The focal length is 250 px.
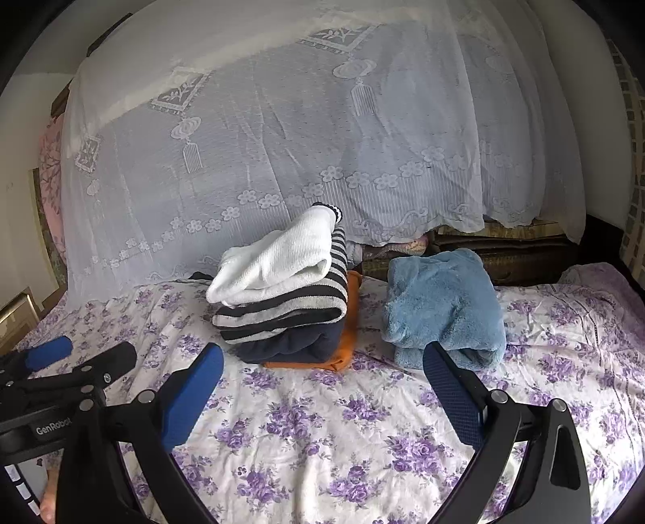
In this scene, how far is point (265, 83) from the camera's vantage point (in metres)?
0.454

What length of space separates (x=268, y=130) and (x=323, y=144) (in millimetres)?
139

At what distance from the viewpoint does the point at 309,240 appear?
10.56 inches

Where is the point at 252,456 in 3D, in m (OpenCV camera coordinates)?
(-0.078, 0.198, 0.209)

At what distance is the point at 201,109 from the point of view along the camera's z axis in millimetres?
479

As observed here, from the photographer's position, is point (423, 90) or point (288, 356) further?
point (423, 90)

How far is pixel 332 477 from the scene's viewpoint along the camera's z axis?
19.0 cm

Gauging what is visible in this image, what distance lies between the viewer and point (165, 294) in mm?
546

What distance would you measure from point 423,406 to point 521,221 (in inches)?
19.97

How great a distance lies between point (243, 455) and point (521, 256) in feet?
2.325

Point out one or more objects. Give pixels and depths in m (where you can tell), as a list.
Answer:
- fluffy blue garment [444, 306]: 0.310 m
- white lace curtain [282, 141]
- dark navy garment [298, 343]: 0.314 m

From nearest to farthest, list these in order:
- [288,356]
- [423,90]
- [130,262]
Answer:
[288,356]
[423,90]
[130,262]

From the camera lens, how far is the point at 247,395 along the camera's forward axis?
30.7cm

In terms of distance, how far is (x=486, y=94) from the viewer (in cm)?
35.7

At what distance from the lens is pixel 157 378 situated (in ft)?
1.016

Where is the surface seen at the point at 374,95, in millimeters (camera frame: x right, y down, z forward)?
(110, -389, 430)

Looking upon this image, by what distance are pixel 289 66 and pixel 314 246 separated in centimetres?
50.5

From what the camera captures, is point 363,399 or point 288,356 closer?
point 363,399
